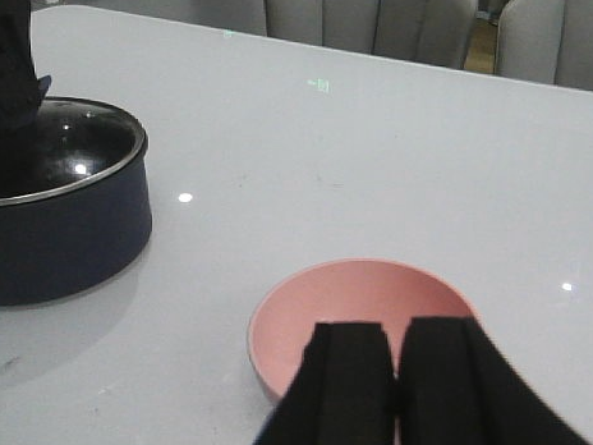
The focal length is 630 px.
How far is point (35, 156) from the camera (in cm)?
54.0
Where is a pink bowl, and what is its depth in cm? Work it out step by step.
Location: (386, 293)
Edges: (248, 347), (450, 287)
Apparent size = √((450 − 248)² + (347 − 287)²) = 211 px
Actual size ≈ 13.7 cm
Depth = focal length × actual size ÷ apparent size = 630 × 13.7 ÷ 211 = 40.9 cm
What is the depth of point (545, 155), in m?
0.710
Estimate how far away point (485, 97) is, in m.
0.850
